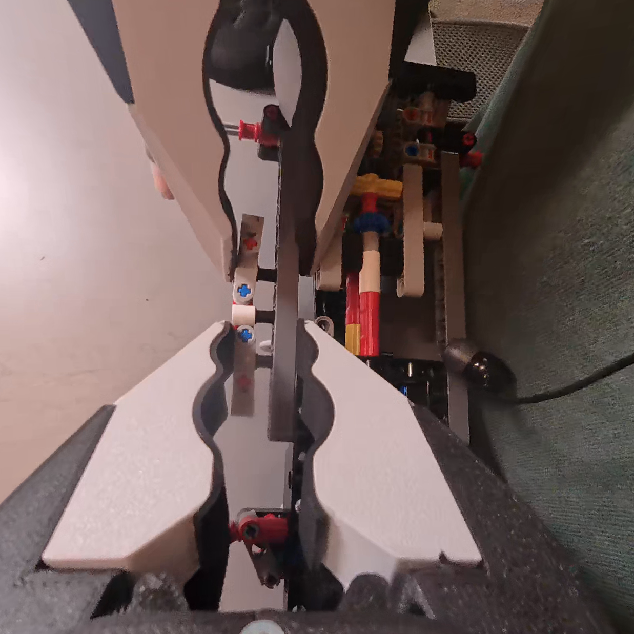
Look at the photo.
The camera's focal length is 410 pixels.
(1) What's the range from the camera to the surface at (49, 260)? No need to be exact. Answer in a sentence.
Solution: I'd estimate 20 cm.
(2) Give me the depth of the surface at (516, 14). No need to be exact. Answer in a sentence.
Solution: The depth is 140 cm.
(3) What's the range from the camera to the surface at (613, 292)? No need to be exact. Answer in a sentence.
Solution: It's 11 cm away.
